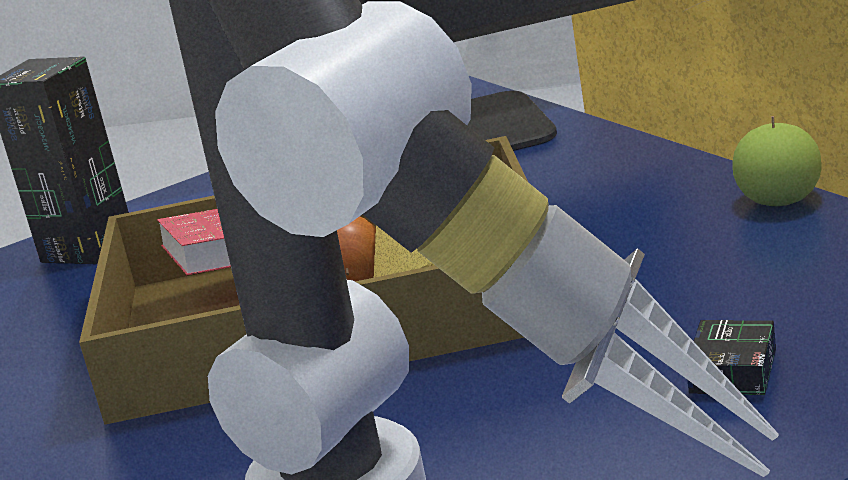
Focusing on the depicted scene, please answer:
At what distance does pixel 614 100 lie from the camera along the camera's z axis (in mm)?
1886

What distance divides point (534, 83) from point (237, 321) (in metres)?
1.778

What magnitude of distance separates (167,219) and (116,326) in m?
0.116

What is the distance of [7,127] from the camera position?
1453mm

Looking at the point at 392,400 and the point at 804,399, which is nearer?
the point at 804,399

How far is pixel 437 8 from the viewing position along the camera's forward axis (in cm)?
157.9

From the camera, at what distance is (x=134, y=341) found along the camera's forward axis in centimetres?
115.8

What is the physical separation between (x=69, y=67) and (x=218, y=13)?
0.701 meters

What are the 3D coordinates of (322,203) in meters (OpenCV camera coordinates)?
(-0.050, -0.018, 0.736)

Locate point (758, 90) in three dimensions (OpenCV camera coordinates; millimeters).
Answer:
(369, -165, 1641)

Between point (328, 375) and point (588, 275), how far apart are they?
0.759 feet

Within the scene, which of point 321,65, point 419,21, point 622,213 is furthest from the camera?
point 622,213

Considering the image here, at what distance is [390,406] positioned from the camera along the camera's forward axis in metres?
1.131

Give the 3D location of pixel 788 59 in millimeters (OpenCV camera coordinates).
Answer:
(388, -192, 1582)

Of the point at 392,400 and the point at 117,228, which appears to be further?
the point at 117,228

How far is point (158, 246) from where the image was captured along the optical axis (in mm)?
1400

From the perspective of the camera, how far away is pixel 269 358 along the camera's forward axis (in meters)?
0.920

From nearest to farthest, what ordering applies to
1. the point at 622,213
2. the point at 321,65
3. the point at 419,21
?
the point at 321,65
the point at 419,21
the point at 622,213

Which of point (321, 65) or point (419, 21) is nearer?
point (321, 65)

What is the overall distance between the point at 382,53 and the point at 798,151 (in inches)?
25.68

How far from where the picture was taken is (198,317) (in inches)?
45.56

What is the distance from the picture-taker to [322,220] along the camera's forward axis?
741 mm

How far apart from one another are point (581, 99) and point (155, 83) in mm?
1319
